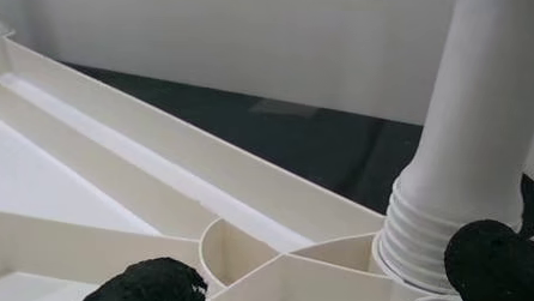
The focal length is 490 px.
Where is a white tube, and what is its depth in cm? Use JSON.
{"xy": [515, 14], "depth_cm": 15.1}
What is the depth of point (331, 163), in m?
0.366
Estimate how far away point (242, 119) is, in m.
0.417
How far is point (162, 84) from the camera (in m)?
0.468
